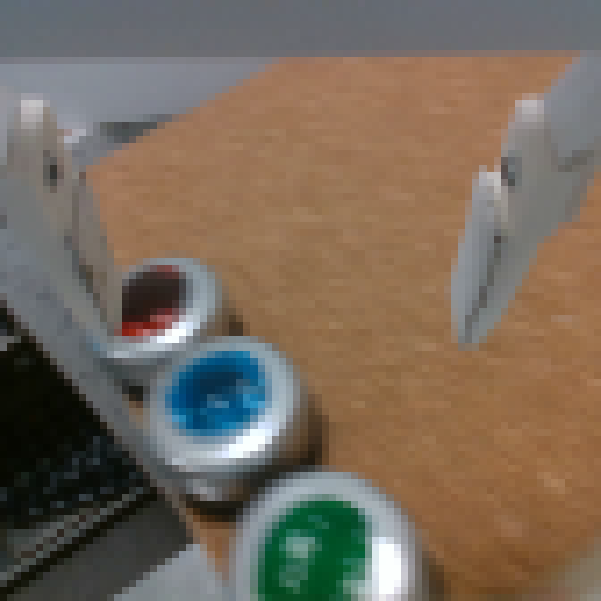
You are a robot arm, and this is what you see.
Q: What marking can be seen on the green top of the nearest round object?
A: It has pale, whitish marks that are too blurry to read.
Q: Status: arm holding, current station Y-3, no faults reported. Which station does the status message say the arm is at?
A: Station Y-3
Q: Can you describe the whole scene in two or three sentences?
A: Three round silver objects with red, blue and green tops stand in a row on a brown wood-like surface. Two pale gripper fingers reach in from the left and right sides. Something dark and a grey edge are visible at the lower left.
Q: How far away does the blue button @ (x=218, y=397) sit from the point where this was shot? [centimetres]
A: It's about 30 cm away.
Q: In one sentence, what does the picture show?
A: It shows a gripper's two pale fingers over a brown surface with a row of three silver-rimmed, button-like objects in different colours.
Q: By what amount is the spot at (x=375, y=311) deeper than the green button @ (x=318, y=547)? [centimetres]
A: Looks like 12 cm.
